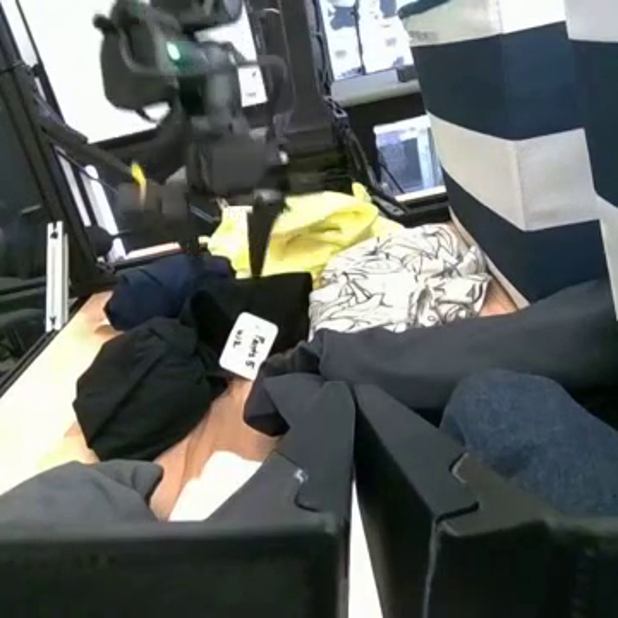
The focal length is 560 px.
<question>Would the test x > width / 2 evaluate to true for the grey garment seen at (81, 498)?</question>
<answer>no</answer>
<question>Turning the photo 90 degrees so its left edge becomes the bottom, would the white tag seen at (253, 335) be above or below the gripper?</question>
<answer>below</answer>
